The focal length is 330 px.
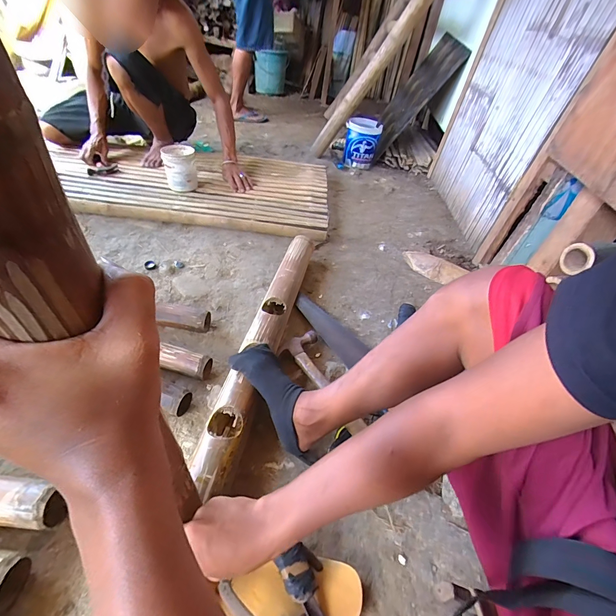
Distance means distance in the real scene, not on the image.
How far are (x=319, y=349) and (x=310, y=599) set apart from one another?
474 mm

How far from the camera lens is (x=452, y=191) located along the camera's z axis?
1.481 metres

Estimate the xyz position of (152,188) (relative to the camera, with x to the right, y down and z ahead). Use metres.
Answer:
(-0.576, -0.443, 1.210)

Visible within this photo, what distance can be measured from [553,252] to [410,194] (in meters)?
0.784

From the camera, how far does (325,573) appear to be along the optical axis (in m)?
0.499

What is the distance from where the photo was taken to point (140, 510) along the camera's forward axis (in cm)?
15.2

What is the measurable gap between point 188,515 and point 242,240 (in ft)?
2.942

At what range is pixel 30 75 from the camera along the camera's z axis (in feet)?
6.516

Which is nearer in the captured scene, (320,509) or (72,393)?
(72,393)

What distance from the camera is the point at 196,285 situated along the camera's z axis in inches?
37.40

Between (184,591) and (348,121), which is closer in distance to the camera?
(184,591)

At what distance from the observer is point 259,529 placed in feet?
1.161

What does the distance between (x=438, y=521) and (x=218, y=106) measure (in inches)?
58.71

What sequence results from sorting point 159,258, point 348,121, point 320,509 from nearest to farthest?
point 320,509 < point 159,258 < point 348,121

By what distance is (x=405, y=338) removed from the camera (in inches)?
18.79

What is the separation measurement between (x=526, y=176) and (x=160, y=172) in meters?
1.284

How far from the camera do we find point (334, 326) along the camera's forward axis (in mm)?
879

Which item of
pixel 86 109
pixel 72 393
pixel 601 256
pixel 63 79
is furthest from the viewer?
pixel 63 79

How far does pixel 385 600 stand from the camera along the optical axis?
0.500 metres

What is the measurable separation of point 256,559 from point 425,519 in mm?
361

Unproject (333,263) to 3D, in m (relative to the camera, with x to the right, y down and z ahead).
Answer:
(0.086, -0.149, 1.100)

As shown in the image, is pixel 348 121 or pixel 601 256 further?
pixel 348 121

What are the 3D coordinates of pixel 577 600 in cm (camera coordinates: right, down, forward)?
(19.5, 21.2, 23.6)
